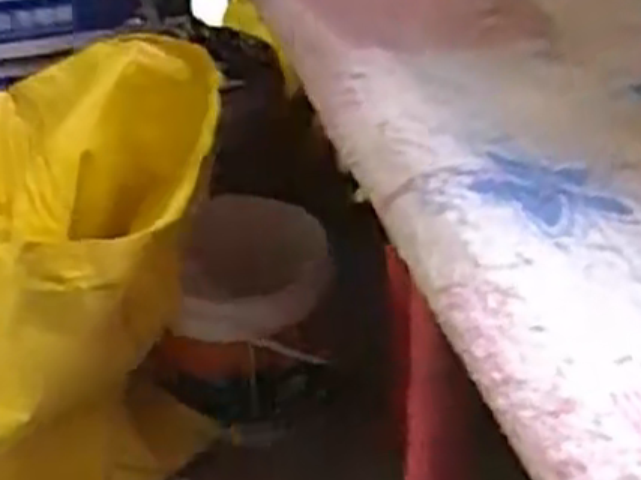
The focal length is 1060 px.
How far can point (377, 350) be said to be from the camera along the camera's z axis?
1090mm

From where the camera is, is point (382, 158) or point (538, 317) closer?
point (538, 317)

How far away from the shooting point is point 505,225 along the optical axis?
53.1 centimetres

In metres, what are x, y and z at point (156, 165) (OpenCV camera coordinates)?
(-0.148, -0.067, 0.966)

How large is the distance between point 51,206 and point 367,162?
47.0cm

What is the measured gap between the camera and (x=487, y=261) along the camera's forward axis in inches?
19.71

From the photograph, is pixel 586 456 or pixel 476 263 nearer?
pixel 586 456

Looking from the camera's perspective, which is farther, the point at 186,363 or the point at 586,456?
the point at 186,363

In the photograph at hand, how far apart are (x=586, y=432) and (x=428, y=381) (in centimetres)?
54.3

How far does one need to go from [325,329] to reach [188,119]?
280 millimetres

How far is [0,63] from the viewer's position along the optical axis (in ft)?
5.40

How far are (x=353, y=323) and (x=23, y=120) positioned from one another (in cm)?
38.2

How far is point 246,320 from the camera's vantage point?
1.08m

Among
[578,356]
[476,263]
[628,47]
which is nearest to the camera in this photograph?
[578,356]

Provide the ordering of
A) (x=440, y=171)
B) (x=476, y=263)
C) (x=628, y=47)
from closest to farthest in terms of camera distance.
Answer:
(x=476, y=263), (x=440, y=171), (x=628, y=47)

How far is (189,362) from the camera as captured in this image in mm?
1058

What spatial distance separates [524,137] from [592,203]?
8.5 centimetres

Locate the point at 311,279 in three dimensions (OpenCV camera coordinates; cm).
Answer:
(-0.9, 4.1, 110.0)

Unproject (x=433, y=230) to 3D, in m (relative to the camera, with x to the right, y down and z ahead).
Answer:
(0.057, -0.005, 0.536)

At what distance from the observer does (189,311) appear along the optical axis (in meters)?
1.06

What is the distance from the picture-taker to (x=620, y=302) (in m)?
0.48

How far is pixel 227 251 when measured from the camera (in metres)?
1.07

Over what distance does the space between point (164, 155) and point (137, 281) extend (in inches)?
4.79
